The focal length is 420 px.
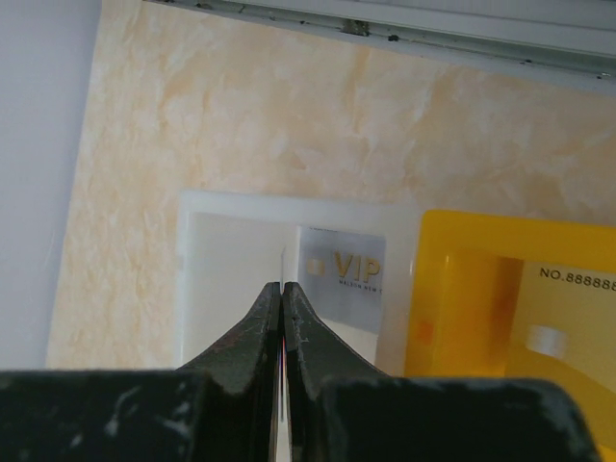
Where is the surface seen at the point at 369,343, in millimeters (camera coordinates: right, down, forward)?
(30, 56, 208)

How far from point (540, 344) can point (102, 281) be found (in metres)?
0.408

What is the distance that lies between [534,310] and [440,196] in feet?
0.248

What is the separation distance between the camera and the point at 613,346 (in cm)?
12.1

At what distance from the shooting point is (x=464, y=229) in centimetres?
11.3

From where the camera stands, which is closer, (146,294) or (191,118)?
(191,118)

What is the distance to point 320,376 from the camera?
71 millimetres

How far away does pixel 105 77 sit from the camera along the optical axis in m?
0.409

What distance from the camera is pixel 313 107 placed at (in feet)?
0.800

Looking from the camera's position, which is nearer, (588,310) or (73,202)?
(588,310)

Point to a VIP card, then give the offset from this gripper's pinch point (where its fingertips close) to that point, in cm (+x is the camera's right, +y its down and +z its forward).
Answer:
(346, 271), offset (2.8, -0.1, 6.5)

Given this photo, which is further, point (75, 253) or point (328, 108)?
point (75, 253)

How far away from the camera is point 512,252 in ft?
0.347

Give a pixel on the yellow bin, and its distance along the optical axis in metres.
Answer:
(464, 231), 0.113 metres

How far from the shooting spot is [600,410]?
0.124 m

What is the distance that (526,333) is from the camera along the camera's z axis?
13.6 centimetres

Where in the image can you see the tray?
(194,279)

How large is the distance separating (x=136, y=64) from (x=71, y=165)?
16.3 centimetres

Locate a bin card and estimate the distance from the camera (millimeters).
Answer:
[599,318], 123 millimeters

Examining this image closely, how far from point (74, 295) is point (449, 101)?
1.488 ft

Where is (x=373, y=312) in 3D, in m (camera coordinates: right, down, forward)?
(0.032, 0.040, 0.205)
